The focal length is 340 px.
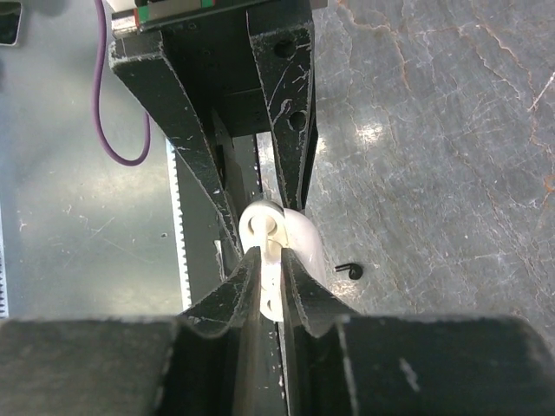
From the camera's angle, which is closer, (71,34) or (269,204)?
(269,204)

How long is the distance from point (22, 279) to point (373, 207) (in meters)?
0.563

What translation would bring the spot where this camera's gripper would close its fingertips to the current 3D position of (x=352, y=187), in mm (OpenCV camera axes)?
(89, -45, 239)

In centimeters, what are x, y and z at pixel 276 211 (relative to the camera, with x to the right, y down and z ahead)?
(0.0, 0.1, 16.3)

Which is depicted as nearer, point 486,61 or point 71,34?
point 486,61

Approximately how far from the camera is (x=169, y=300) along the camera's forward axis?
460 mm

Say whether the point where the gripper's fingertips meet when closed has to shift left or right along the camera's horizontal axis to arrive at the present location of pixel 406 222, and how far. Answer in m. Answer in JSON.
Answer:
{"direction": "right", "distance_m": 0.144}

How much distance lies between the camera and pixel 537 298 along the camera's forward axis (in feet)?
1.085

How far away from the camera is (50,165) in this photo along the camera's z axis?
0.532 m

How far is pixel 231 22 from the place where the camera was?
0.119 meters

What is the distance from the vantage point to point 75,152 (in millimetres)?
517

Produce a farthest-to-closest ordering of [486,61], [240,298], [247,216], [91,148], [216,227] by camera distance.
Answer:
1. [91,148]
2. [216,227]
3. [486,61]
4. [247,216]
5. [240,298]

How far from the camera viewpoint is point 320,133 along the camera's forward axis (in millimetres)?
400

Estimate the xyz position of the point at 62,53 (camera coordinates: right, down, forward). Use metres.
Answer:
(-0.336, -0.245, 0.529)

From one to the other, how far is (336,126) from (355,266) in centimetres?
16.2

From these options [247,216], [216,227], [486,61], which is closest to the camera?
[247,216]

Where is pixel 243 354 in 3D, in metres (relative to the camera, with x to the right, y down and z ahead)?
(-0.007, 0.032, 0.073)

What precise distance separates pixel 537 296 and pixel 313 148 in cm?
29.6

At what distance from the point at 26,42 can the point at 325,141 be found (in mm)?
533

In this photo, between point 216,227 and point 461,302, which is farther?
point 216,227

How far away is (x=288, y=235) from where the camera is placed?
159 millimetres

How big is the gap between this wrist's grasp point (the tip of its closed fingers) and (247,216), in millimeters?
27

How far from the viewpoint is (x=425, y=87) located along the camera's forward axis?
364 millimetres

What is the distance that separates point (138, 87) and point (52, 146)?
51.2 centimetres

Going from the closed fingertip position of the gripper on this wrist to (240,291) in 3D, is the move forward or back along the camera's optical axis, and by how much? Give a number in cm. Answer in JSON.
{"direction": "back", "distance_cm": 5.4}

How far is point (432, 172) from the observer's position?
0.361 metres

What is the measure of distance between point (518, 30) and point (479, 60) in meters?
0.042
